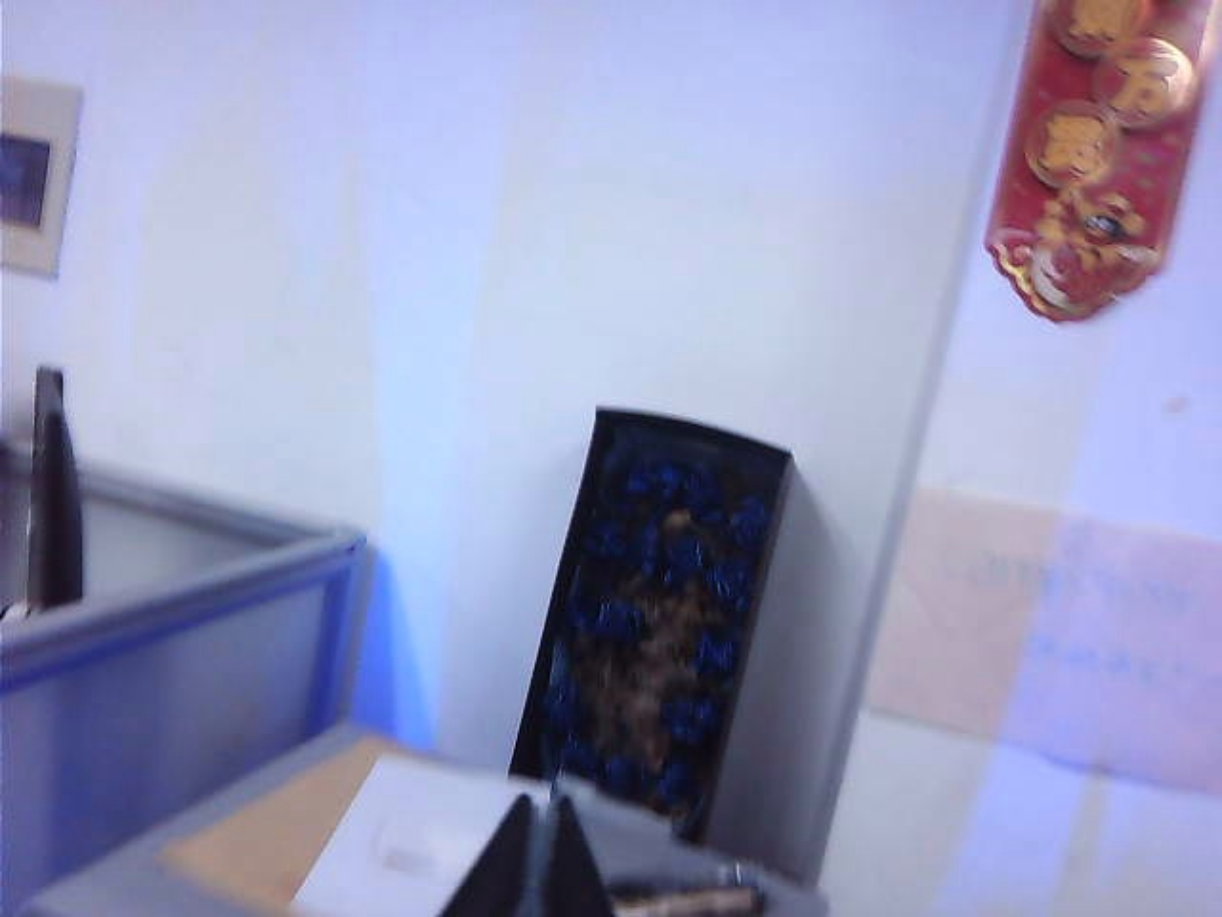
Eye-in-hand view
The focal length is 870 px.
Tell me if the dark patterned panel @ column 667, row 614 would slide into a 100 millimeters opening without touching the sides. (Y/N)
N.
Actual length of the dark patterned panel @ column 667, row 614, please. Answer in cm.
around 39.4 centimeters
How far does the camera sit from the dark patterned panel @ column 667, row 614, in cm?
The depth is 92.9 centimeters.
